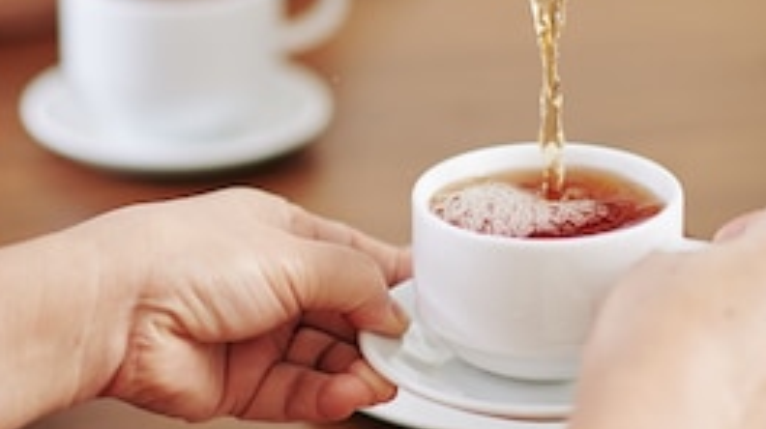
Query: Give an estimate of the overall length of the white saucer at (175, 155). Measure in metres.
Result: 0.13m
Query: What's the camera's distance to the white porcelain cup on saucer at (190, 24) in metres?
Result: 1.61m
